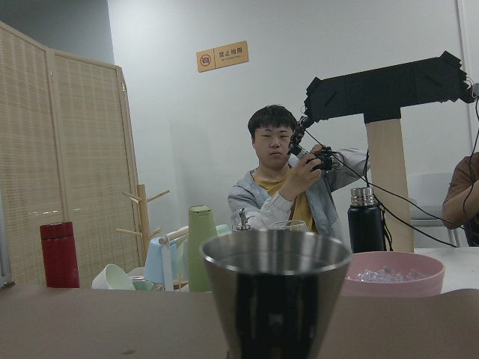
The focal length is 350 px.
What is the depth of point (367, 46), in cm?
224.6
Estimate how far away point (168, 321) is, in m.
0.462
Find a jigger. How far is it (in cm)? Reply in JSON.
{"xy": [268, 298], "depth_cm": 18.8}
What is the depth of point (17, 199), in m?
1.307
